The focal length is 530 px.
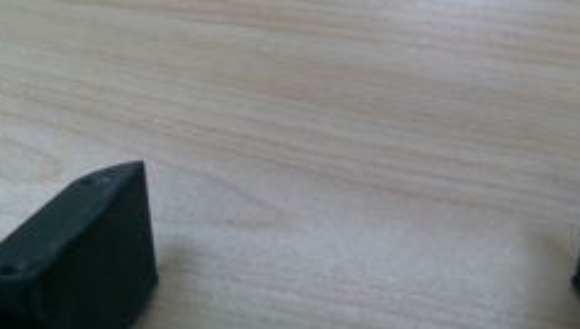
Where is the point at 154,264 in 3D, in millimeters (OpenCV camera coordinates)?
(-26, 19, 104)

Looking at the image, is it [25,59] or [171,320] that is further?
[25,59]

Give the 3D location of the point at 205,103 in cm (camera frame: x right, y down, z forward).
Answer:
(-1.9, -1.4, 12.4)

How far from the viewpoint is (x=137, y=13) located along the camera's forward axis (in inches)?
5.50

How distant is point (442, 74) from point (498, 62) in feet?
0.047

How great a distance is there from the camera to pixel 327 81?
12.5 centimetres

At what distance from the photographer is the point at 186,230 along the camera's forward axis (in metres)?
0.108

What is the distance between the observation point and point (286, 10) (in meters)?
0.137

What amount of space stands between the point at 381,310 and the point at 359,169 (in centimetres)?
3.0

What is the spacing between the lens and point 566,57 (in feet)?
0.409

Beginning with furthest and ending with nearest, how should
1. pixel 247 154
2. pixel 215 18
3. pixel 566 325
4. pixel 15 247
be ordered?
pixel 215 18
pixel 247 154
pixel 566 325
pixel 15 247

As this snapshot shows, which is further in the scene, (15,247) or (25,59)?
(25,59)

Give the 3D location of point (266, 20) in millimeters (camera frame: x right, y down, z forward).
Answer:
(-6, -37, 136)

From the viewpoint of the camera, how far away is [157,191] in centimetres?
11.3

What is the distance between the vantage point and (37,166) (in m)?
0.118

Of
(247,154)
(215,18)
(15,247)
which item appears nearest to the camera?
(15,247)

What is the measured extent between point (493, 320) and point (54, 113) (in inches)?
4.10

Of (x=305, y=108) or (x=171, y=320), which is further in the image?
(x=305, y=108)

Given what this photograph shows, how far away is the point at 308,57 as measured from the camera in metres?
0.129

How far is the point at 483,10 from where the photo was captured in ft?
0.438

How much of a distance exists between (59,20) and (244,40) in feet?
0.161

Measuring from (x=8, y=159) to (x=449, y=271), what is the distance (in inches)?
3.80

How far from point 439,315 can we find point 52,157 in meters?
0.088
